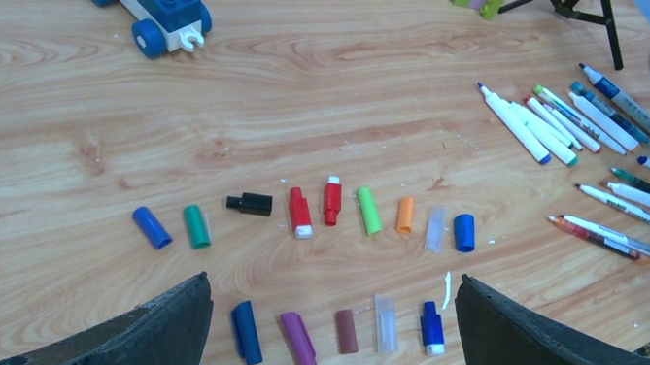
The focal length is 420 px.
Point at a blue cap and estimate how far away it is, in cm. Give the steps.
Location: (463, 220)
Opposite edges: (464, 215), (464, 251)
Size in pixels = 251 − 215 = 36 px
Real size ≈ 3.2 cm
Distance = focal length × real size ÷ size in pixels = 420 × 3.2 ÷ 36 = 37.3 cm
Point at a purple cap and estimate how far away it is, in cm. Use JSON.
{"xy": [292, 320], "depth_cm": 28.9}
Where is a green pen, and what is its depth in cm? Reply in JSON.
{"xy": [621, 174], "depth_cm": 46.5}
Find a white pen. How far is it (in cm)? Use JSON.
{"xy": [615, 203], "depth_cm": 44.1}
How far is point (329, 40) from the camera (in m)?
0.41
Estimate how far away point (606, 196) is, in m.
0.44
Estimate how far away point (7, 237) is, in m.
0.26
